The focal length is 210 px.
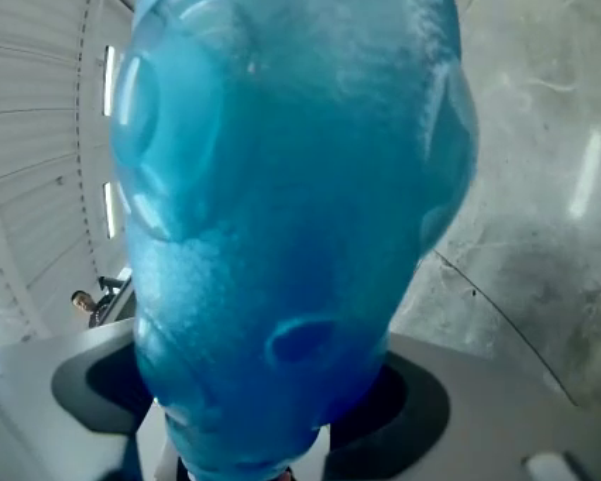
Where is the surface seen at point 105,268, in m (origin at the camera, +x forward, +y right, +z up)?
(3.384, -4.084, -0.734)

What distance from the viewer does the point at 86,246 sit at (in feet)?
8.835

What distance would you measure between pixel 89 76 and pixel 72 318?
4.237 meters

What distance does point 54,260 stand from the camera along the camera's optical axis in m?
1.893

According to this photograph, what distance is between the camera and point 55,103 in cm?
129.3

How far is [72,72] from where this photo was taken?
1.361 metres

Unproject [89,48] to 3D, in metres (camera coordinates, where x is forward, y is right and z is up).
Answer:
(1.443, -3.008, 2.937)

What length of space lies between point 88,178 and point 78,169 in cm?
31.2

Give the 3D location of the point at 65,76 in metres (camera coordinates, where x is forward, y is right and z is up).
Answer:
(1.269, -3.059, 2.236)

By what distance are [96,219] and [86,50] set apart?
306.1cm

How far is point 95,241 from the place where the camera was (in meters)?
2.938

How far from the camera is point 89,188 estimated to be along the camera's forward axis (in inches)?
99.17

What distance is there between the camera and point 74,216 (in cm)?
225.0

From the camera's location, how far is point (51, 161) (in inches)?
60.40

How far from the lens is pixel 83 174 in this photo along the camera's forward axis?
2.283 m
